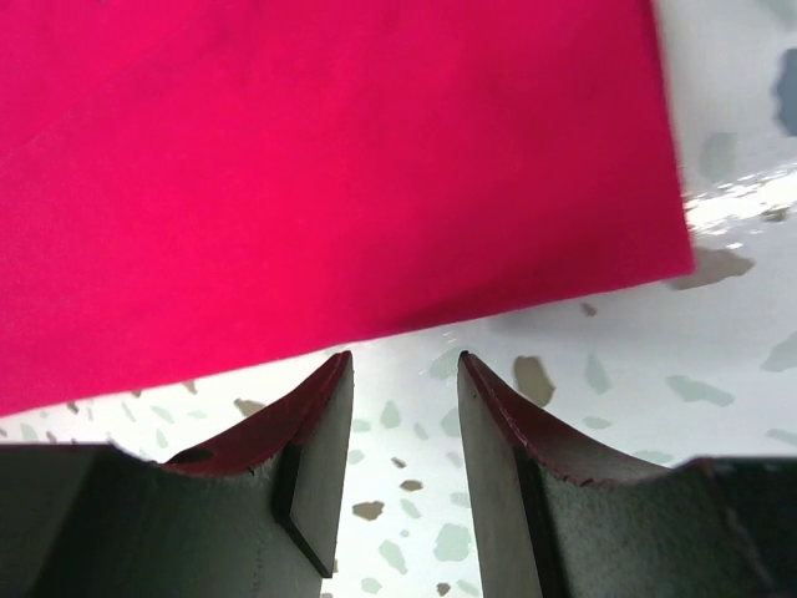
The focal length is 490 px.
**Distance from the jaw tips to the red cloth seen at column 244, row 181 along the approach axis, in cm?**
It's 5.7 cm.

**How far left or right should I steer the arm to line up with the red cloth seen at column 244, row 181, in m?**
Close to 0.055 m to the left.

